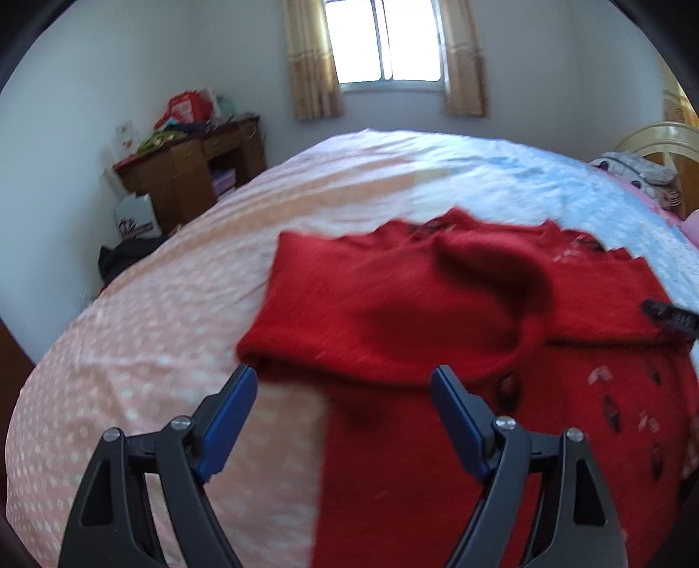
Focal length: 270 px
### When you look at this photo, can you tell me which of the two, the spot at pixel (x=206, y=465) or the spot at pixel (x=264, y=377), is positioned farther away from the camera that took it?
spot at pixel (x=264, y=377)

### From the viewpoint of this shot, is the spot at pixel (x=288, y=352) under 30 cm away? Yes or no?
Yes

### The spot at pixel (x=306, y=134) is how far from the camera (centimetres)?
196.8

